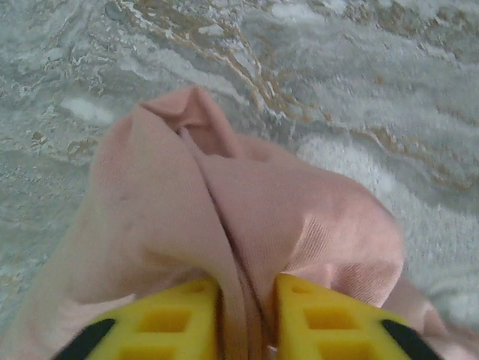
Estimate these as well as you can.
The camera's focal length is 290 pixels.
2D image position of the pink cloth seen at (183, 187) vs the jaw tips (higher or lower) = higher
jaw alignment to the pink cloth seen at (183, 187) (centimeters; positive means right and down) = [-2.2, -2.6]
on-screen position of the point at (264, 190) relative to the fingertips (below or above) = above
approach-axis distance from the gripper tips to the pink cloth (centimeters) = 2.1
